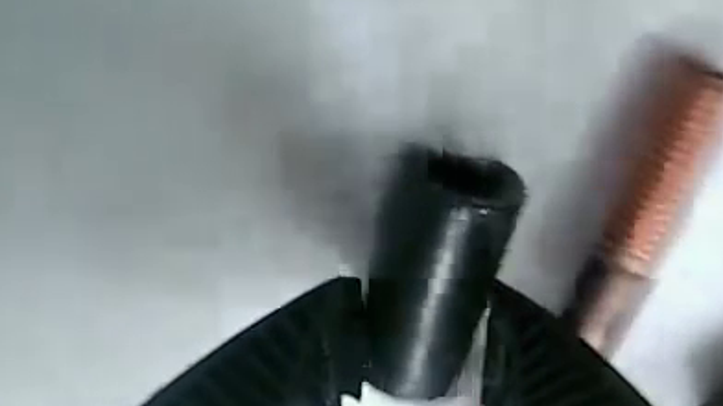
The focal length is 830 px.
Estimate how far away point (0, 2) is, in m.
0.110
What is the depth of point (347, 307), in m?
0.121
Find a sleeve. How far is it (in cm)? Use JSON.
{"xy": [439, 248], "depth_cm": 11.1}
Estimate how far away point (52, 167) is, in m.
0.120
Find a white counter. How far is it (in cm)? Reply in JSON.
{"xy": [50, 24], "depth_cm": 11.1}
